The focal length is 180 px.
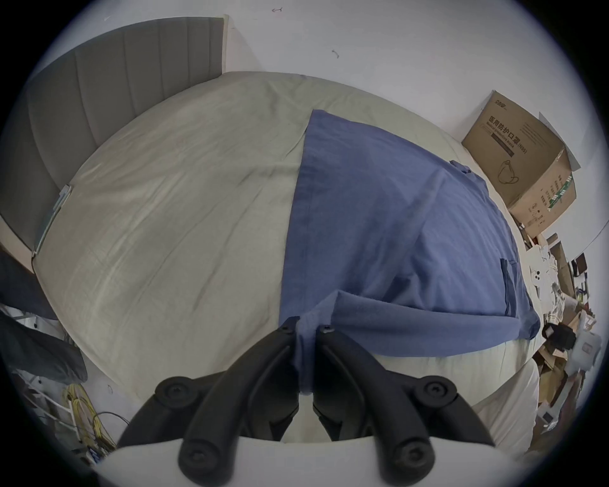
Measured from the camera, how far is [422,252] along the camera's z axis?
18.9cm

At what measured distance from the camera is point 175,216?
15.8 cm

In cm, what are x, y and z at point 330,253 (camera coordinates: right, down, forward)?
(2.4, 0.9, 16.9)

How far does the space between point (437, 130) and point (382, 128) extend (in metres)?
0.616

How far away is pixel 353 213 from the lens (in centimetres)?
20.0

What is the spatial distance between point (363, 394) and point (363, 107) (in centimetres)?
66.1

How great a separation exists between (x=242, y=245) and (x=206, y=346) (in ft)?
0.302

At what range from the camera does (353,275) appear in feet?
0.532

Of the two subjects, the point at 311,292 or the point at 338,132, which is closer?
the point at 311,292

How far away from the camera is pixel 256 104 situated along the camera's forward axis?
0.329 metres

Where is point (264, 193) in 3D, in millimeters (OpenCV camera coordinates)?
(-45, -57, 192)

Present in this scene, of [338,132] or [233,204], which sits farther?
[338,132]

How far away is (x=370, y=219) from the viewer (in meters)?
0.200

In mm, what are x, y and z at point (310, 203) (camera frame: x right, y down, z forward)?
(6, -45, 196)

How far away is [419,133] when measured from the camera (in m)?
0.464

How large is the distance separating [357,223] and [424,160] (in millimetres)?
319

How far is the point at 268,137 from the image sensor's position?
25.4 centimetres

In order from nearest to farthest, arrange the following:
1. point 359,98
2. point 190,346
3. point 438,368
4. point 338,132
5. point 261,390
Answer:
point 261,390
point 190,346
point 438,368
point 338,132
point 359,98

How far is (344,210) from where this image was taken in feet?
0.657

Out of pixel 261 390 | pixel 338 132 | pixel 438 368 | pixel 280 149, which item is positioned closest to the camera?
pixel 261 390

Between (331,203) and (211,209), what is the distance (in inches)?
5.23

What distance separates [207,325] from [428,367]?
217 mm

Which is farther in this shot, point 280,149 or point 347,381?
point 280,149
